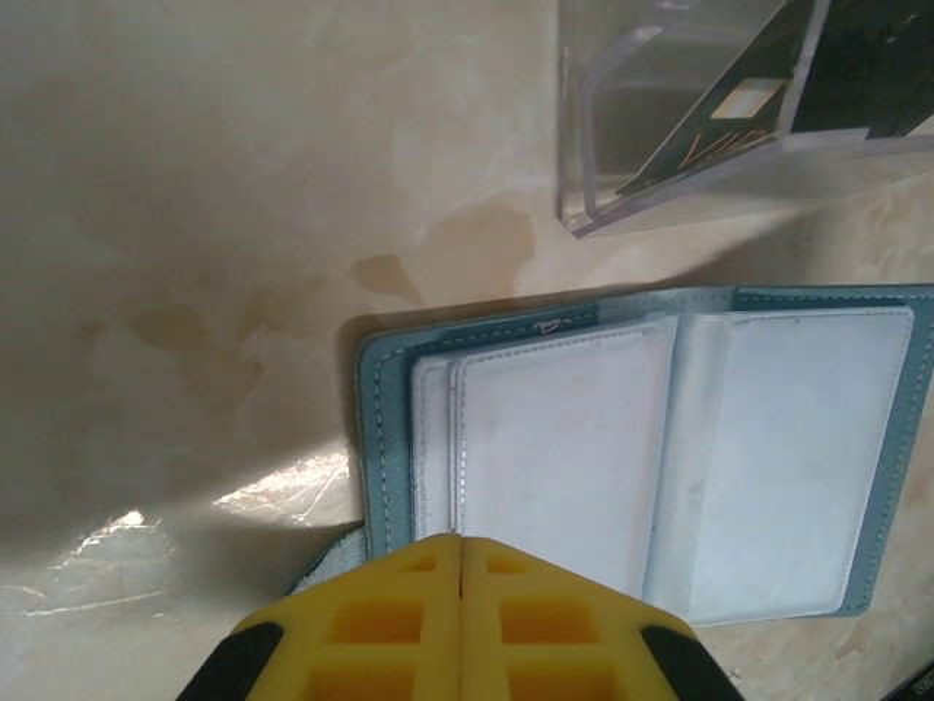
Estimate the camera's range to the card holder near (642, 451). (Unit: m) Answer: 0.144m
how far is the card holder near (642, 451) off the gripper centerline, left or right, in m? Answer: Right: 0.045m
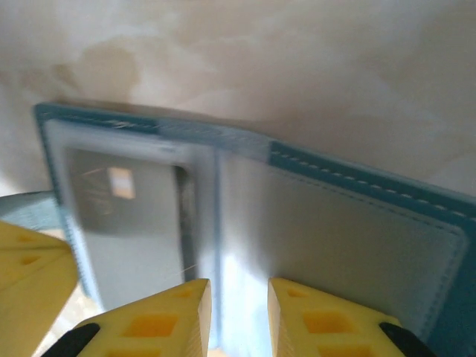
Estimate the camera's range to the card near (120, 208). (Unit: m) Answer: 0.111m
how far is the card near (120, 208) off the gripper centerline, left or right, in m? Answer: Left: 0.046m
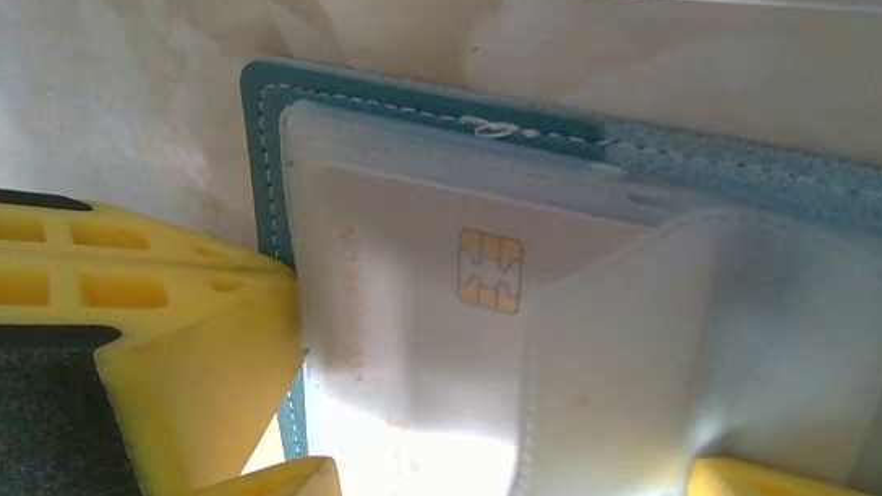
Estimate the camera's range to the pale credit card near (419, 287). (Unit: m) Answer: 0.092m
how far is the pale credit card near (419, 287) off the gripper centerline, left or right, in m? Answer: Left: 0.014m
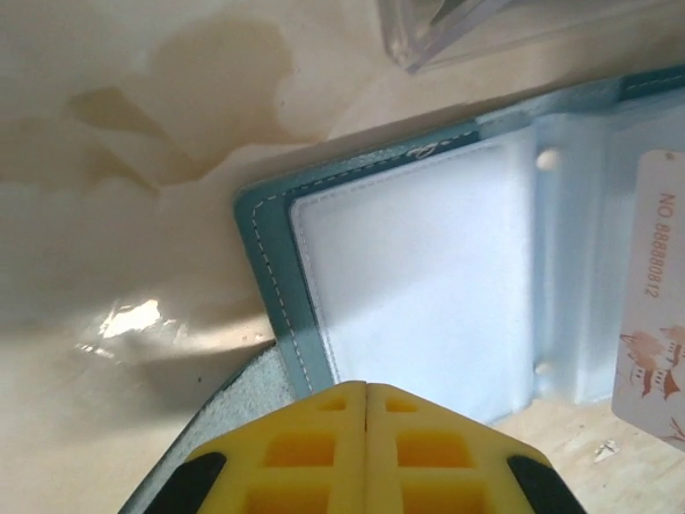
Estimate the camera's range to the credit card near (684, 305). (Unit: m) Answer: 0.095m
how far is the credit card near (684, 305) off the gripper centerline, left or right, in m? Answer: Right: 0.067m
